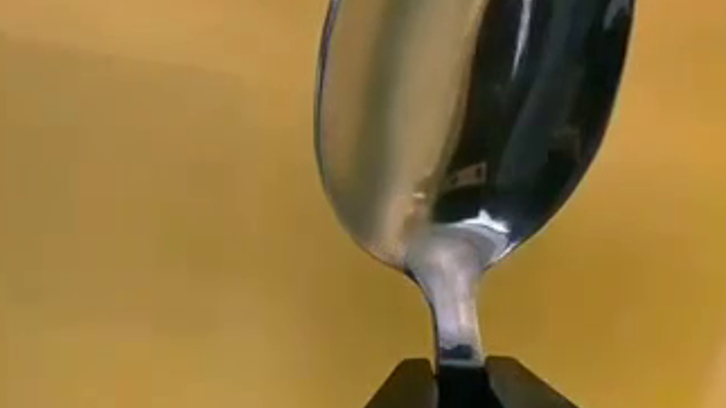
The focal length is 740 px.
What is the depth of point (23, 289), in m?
0.124
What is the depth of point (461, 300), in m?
0.104
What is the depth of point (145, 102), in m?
0.117
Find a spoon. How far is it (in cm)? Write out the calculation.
Location: (481, 7)
Edges: (319, 81), (603, 132)
Size in pixels = √((603 − 319)² + (132 − 81)²) = 289 px
True size ≈ 4.0 cm
Distance = focal length × true size ÷ size in pixels = 740 × 4.0 ÷ 289 = 10.2 cm
